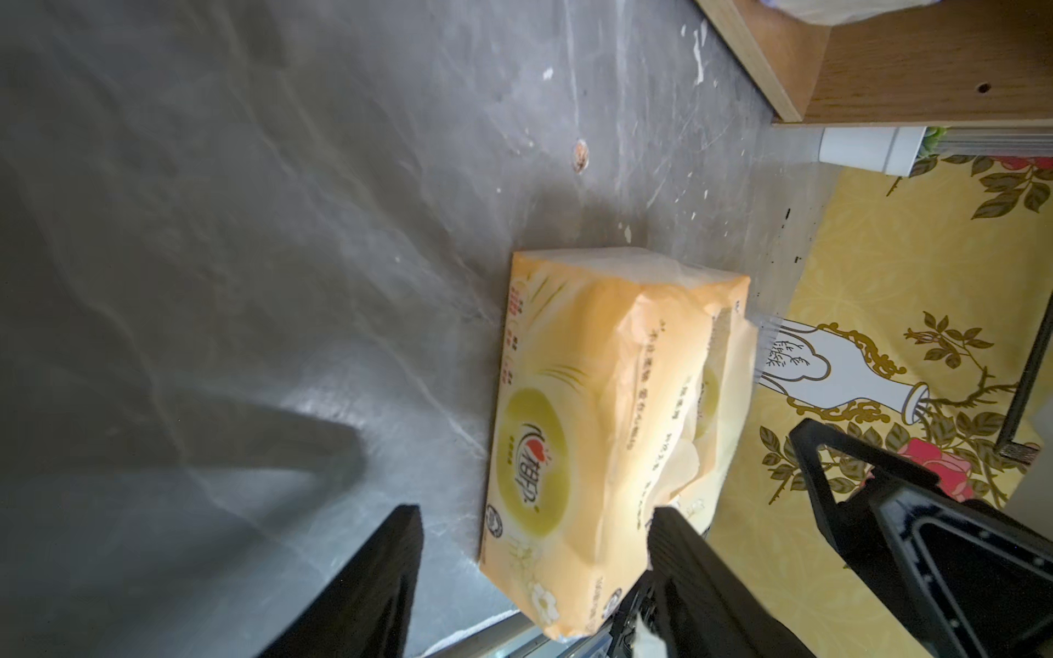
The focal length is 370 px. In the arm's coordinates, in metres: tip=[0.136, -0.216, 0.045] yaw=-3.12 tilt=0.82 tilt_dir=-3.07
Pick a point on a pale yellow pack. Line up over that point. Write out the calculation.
Pale yellow pack: at (627, 359)
Where the gripper would land: (438, 446)
Error right in the image ≈ 0.026 m
Error up in the image ≈ 0.039 m
Image right, in the arm's axes = (cos(yaw), sin(yaw)) = (cos(-3.12), sin(-3.12)) = (-1.000, -0.022)
Image up, in the arm's axes = (-sin(yaw), cos(yaw)) = (0.022, -1.000)
Move = error right × image right + error up × image up = 0.026 × (-1.000, -0.022) + 0.039 × (0.022, -1.000) = (-0.025, -0.040) m
Goal = tip + move = (0.136, -0.216) + (-0.025, -0.040) = (0.111, -0.256) m
Length of the move = √((-0.025)² + (-0.040)²) = 0.047 m
Already lined up (within 0.02 m)? 0.047 ≥ 0.02, so no
